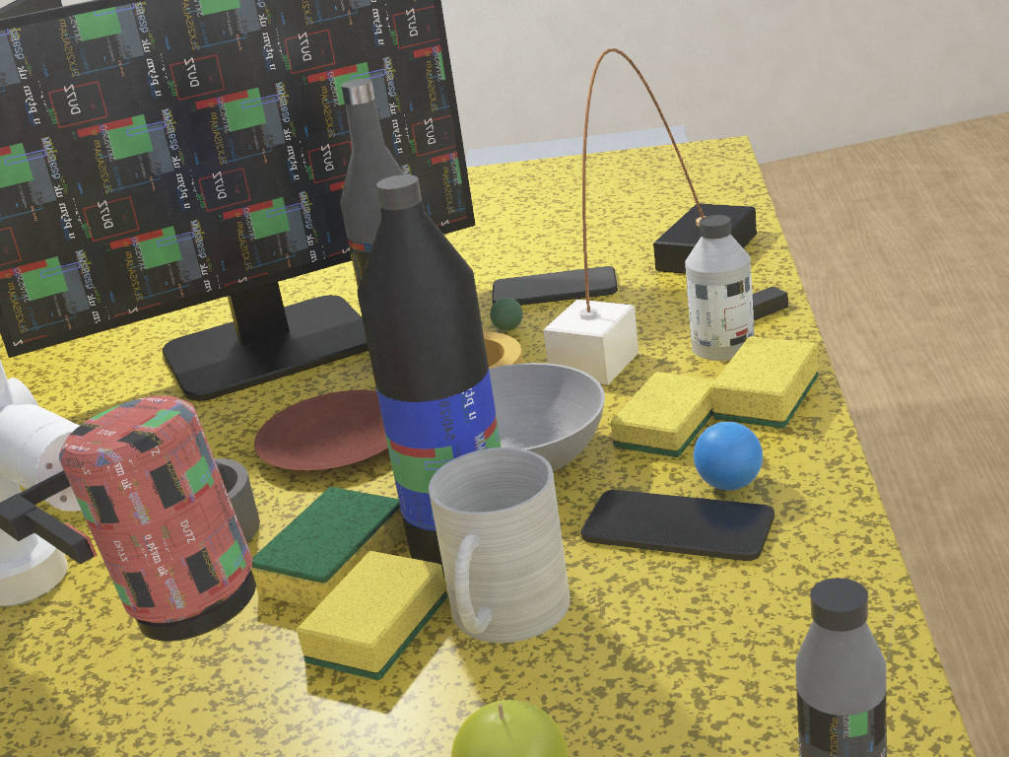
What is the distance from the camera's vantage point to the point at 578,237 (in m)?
1.648

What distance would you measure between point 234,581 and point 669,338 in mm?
651

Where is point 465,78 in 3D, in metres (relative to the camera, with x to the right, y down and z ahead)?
(-0.106, -0.819, 3.555)

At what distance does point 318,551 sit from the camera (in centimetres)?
102.5

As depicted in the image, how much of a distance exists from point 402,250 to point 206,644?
33.8 cm

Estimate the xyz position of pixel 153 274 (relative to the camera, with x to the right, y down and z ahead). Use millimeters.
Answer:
(-372, -110, 1380)

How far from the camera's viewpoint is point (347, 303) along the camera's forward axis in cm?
153.2

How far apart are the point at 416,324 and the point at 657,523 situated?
26.4 centimetres

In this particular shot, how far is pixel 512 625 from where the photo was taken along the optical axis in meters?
0.940

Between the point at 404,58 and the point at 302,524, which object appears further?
the point at 404,58

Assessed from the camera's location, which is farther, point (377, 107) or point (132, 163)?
point (377, 107)

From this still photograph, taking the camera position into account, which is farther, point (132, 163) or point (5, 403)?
point (132, 163)

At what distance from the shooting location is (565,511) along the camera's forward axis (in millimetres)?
1091

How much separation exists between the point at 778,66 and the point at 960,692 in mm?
2367

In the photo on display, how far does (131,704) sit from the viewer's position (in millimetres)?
942

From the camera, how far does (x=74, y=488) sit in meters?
0.796

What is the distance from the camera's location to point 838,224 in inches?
132.50
